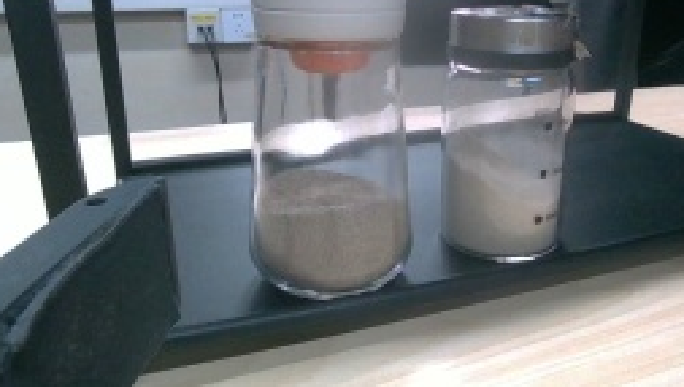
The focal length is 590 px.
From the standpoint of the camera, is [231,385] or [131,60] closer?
[231,385]

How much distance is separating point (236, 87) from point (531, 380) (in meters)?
1.647

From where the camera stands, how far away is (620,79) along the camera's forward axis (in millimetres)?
569

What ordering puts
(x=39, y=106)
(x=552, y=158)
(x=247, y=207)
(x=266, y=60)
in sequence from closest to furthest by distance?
(x=39, y=106) < (x=266, y=60) < (x=552, y=158) < (x=247, y=207)

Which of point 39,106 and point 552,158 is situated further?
point 552,158

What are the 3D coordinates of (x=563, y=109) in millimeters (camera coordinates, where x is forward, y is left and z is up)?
(286, -112, 42)

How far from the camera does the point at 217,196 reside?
38.9 cm

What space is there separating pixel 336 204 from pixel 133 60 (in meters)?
1.574

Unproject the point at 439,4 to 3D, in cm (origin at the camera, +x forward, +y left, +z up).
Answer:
(119.4, -20.4, 39.5)

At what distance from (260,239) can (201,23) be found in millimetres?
1567

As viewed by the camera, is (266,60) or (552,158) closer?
(266,60)

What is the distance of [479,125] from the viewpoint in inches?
10.93

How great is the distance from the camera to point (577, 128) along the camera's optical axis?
54.4 cm

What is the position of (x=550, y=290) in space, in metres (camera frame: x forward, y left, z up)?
(0.282, -0.102, -0.048)

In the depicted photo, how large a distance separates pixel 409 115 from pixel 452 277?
0.383 meters

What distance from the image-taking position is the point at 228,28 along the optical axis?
1.719 m

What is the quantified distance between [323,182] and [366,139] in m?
0.024

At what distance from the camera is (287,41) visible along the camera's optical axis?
212 millimetres

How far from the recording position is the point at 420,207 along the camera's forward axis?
351 millimetres

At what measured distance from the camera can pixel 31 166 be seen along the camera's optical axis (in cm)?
50.3

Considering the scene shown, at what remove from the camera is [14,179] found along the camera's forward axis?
0.475m

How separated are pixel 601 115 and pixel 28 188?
20.39 inches

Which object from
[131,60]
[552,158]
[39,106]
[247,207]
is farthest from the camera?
[131,60]
